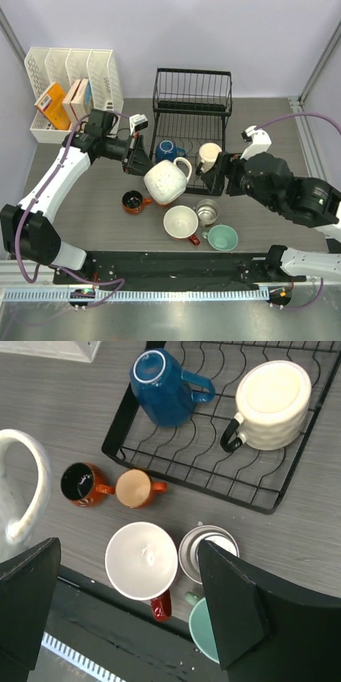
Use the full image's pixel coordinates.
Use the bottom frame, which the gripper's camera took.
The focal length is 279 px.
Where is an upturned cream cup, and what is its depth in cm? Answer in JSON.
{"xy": [272, 403], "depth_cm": 32.7}
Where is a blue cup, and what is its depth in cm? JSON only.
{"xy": [161, 385], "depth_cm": 37.4}
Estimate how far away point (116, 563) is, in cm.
41.8
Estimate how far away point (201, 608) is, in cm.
37.9
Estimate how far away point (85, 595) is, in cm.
51.6
